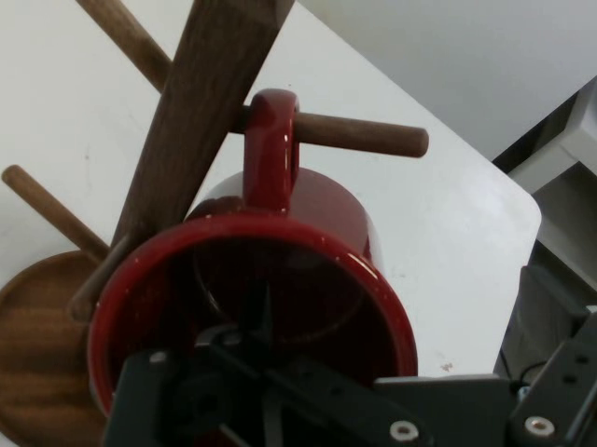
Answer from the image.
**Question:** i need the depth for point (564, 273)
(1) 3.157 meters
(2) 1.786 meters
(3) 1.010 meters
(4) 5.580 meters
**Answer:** (2) 1.786 meters

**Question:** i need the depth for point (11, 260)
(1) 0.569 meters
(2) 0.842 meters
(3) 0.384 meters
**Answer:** (3) 0.384 meters

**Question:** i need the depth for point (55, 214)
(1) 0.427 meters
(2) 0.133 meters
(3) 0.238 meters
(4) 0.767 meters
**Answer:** (3) 0.238 meters

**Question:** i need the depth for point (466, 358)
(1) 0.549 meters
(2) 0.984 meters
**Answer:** (1) 0.549 meters

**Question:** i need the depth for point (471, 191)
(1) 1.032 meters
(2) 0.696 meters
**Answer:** (2) 0.696 meters

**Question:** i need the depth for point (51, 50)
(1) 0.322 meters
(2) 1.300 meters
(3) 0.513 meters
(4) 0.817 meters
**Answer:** (3) 0.513 meters

